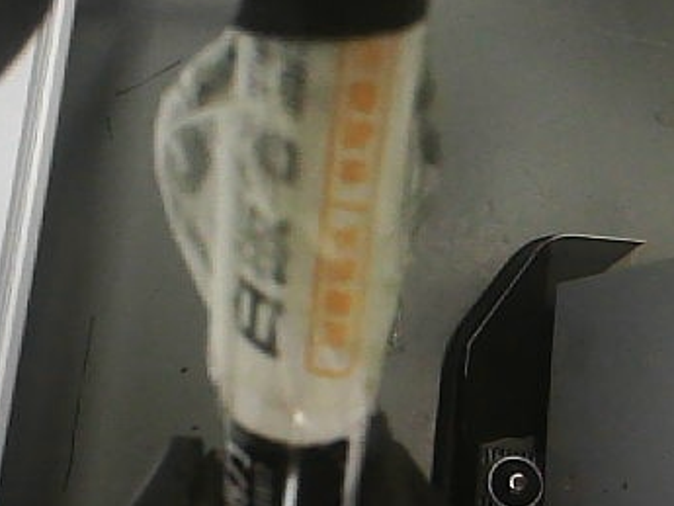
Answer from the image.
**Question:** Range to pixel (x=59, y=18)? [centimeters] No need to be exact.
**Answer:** 46 cm.

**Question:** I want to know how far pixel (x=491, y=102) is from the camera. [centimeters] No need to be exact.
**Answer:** 117 cm.

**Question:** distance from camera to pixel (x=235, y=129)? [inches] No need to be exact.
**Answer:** 3 in.

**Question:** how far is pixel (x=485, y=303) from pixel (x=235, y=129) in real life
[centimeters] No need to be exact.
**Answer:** 95 cm.

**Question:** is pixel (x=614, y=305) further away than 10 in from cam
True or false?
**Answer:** True.

